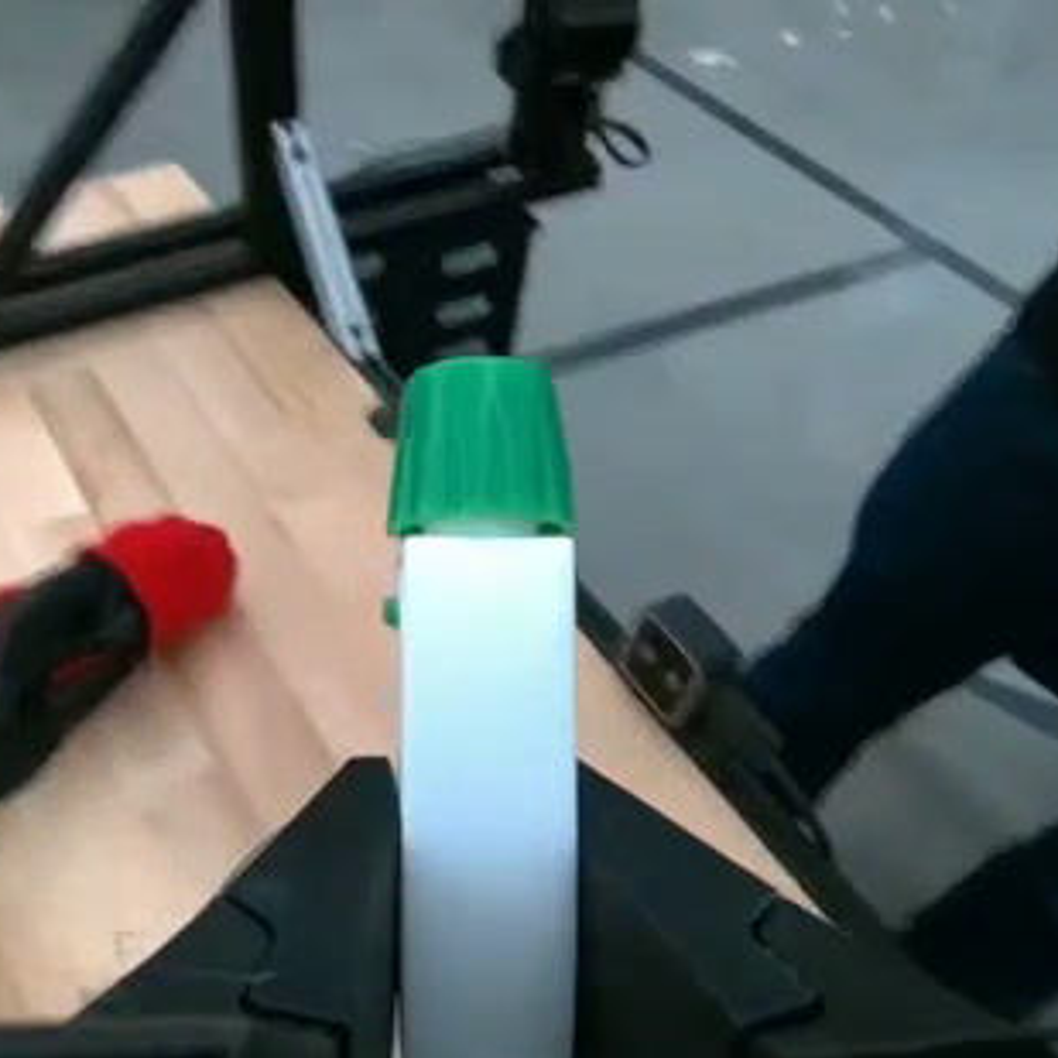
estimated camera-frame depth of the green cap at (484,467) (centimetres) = 9
